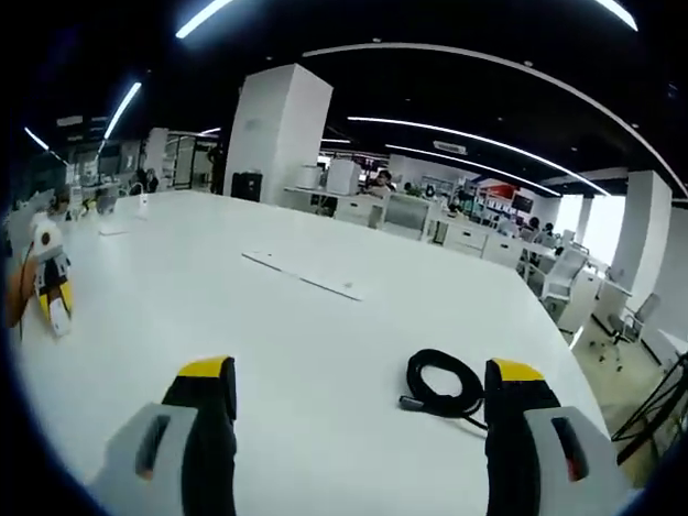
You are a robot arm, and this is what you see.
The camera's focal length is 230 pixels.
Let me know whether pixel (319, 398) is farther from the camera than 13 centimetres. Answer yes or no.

Yes.

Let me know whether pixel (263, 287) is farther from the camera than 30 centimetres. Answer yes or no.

Yes.

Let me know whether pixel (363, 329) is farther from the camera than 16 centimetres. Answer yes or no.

Yes.

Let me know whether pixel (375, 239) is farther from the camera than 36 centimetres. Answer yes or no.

Yes.

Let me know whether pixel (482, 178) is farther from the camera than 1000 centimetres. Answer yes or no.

No.

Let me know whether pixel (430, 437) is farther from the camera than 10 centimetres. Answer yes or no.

Yes.

